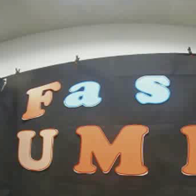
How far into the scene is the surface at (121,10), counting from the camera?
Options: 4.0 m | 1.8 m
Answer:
1.8 m
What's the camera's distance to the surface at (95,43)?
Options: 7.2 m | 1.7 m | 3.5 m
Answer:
1.7 m
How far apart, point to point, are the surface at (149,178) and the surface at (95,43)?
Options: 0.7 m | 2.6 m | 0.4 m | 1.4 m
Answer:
1.4 m
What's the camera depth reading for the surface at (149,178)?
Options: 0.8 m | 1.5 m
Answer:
0.8 m
